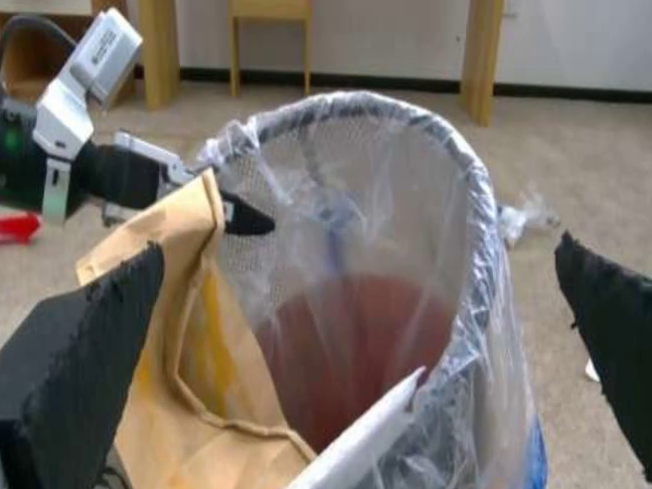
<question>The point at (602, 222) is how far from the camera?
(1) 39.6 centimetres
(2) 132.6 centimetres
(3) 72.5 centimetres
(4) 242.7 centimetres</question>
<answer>2</answer>
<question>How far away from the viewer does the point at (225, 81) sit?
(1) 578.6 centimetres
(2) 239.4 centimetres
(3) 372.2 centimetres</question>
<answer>2</answer>
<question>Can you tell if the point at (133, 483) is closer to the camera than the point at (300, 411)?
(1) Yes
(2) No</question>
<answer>1</answer>
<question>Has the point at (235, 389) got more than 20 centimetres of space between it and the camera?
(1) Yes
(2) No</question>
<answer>1</answer>
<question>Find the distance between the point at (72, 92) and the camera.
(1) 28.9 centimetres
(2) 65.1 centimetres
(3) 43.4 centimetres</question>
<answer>1</answer>
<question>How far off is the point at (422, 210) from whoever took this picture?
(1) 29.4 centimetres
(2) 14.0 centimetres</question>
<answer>1</answer>
